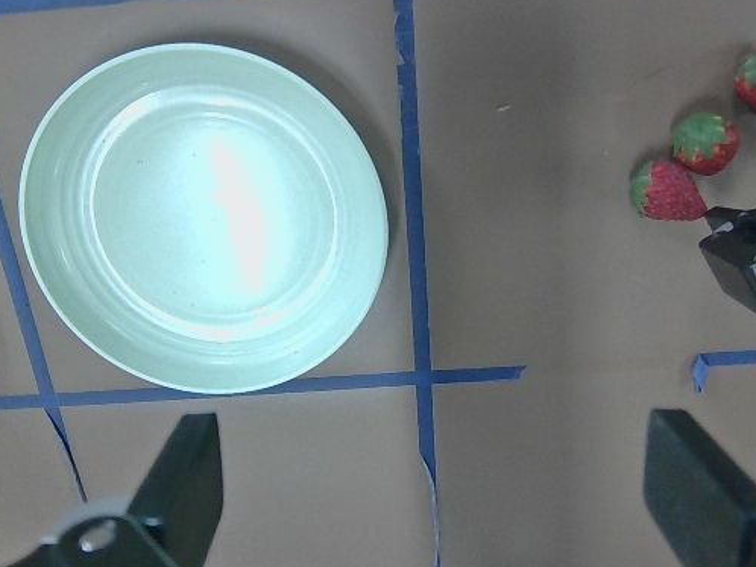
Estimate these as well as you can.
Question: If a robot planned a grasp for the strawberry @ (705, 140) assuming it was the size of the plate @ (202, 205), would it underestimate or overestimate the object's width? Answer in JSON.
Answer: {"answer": "overestimate"}

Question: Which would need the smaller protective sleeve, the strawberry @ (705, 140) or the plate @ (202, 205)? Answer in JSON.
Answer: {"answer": "the strawberry"}

